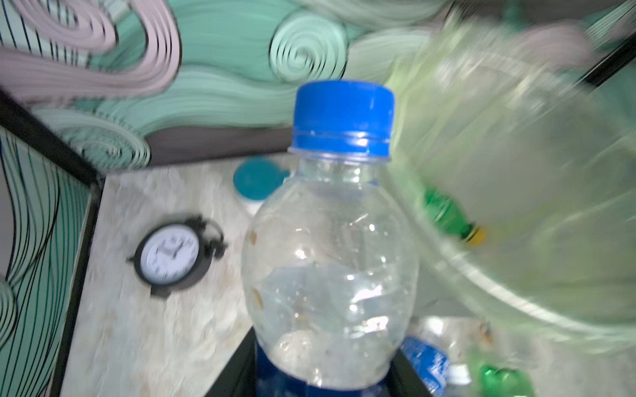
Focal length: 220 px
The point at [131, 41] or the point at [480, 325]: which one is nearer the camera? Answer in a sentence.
That would be the point at [131, 41].
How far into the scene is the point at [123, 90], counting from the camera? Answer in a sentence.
The point at [123, 90] sits about 13.9 inches away.
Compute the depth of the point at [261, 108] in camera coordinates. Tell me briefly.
Estimated at 17.4 inches.
